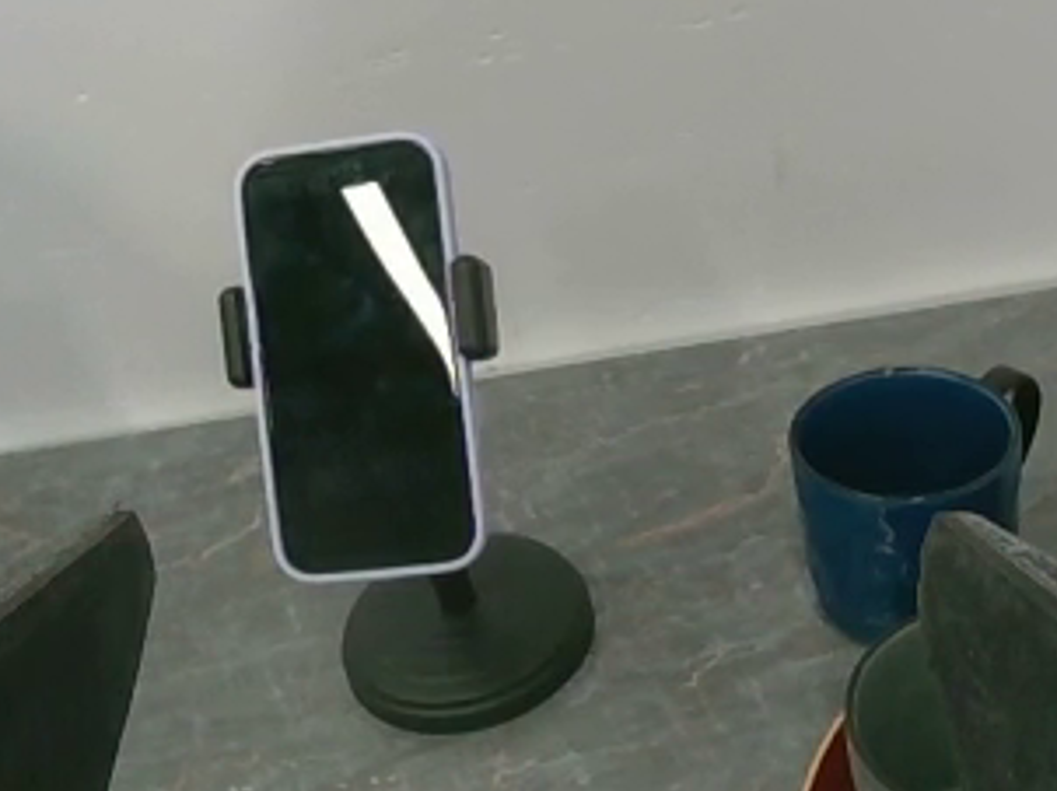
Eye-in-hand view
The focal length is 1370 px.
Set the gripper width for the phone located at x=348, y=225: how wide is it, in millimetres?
That'd be about 73 millimetres.
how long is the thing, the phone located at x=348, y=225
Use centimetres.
Probably 14.8 centimetres.
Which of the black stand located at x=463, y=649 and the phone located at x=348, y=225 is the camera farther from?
The black stand, by depth.
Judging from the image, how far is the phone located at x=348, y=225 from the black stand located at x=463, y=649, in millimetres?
My estimate is 209 millimetres.
